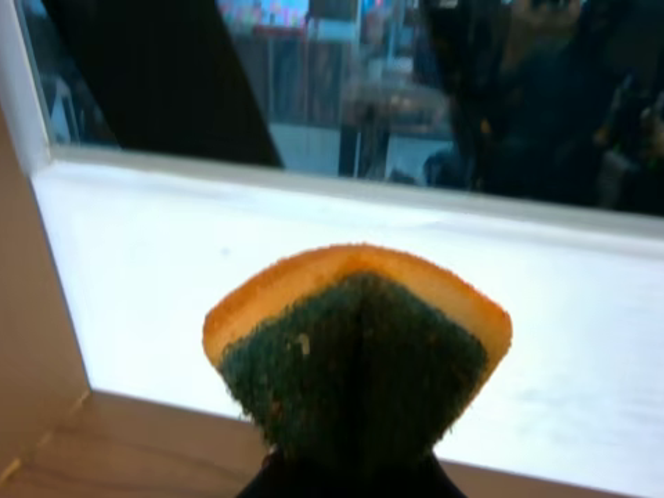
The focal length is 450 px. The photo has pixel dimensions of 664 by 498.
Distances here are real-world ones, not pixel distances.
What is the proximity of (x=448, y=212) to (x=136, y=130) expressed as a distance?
39.1 cm

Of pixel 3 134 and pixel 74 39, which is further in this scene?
pixel 74 39

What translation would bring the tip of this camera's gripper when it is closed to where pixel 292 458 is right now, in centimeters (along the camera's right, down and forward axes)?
(-0.9, -0.4, -3.2)

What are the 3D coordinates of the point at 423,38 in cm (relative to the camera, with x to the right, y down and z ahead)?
(9.4, -21.6, 45.5)

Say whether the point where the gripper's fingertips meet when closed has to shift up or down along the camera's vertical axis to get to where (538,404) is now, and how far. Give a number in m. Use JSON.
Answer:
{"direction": "down", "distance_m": 0.156}

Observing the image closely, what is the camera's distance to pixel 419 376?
2.76 inches

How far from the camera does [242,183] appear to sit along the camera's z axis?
0.481 metres

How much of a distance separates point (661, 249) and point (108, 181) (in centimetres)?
58.0

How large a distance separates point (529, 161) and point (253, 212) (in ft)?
1.011

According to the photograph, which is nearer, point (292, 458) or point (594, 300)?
point (292, 458)

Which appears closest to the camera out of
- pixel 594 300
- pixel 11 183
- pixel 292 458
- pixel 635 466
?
pixel 292 458

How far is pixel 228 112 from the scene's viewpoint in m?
0.530

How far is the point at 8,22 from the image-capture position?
448mm

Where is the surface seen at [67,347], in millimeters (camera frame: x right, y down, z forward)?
(-366, 137, 633)

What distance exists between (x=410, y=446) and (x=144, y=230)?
1.711ft

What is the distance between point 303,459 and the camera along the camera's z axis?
63 mm

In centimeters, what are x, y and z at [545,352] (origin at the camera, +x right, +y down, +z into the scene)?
(24.3, 11.7, 49.9)

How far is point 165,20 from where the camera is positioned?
19.50 inches

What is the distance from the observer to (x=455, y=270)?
47.6 centimetres

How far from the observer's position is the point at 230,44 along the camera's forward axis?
49.5 centimetres

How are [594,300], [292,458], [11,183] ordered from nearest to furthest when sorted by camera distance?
[292,458]
[594,300]
[11,183]

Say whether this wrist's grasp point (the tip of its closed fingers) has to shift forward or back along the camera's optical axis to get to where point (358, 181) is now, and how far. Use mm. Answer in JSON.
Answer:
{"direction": "forward", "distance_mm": 402}

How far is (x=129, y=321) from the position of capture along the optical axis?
61.4 centimetres

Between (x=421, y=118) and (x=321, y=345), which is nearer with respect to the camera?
(x=321, y=345)

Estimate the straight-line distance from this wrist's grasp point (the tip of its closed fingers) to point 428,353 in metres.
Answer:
0.032

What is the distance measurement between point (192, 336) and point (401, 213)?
33.1 centimetres
